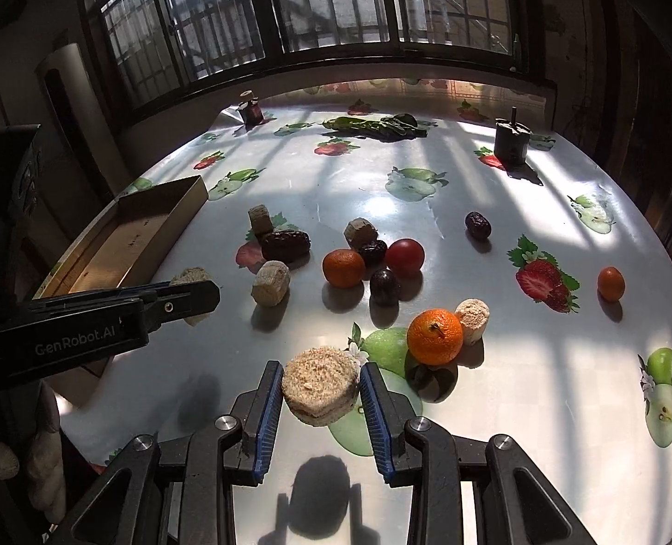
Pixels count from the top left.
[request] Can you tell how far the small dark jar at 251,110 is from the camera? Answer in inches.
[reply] 25.0 inches
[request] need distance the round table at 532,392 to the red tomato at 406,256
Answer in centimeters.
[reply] 13.4 centimeters
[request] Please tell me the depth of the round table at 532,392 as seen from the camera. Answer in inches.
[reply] 5.5 inches
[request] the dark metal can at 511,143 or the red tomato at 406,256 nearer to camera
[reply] The red tomato
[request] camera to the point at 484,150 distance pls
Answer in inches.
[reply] 15.4 inches
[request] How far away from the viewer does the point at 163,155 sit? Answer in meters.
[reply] 1.546 meters
